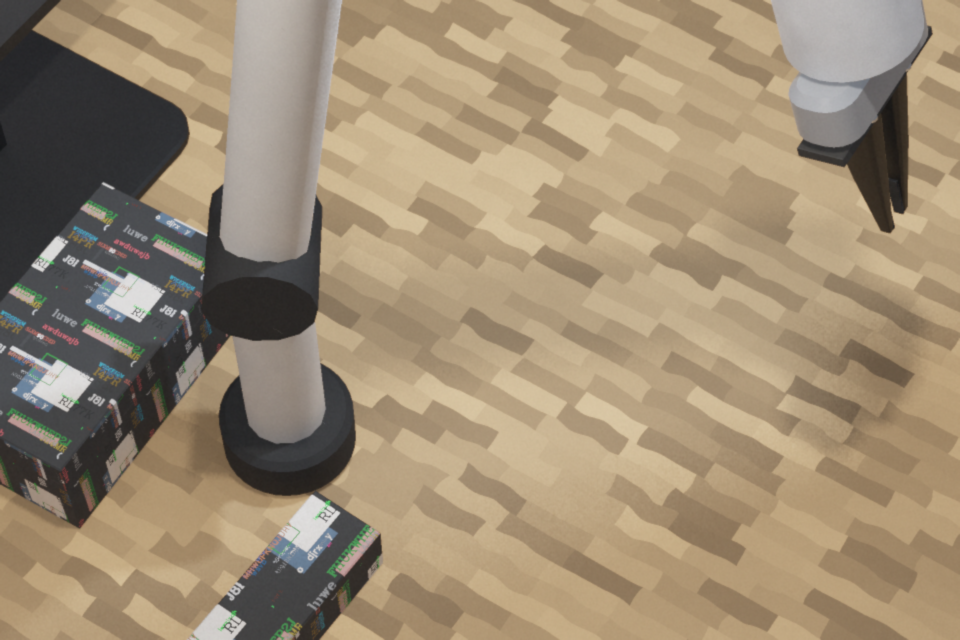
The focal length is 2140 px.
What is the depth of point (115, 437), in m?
1.172
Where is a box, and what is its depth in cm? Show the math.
Pixel: (99, 350)
Opposite edges: (12, 288), (170, 411)
Apparent size = sqrt((170 - 12)^2 + (411 - 288)^2) = 200 px
Real size ≈ 11.3 cm
Depth = focal length * real size / apparent size = 2140 * 11.3 / 200 = 120.9 cm
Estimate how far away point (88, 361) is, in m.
1.167
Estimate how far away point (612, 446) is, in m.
1.213
